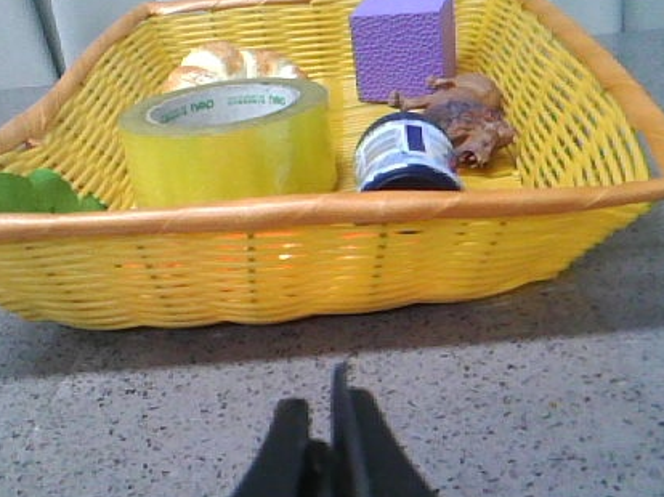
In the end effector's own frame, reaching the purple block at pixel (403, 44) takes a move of 5.3 cm to the right, 1.0 cm up and 42.7 cm forward.
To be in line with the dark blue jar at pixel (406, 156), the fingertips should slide 3.4 cm to the right.
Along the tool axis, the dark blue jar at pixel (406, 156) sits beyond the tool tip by 21.5 cm.
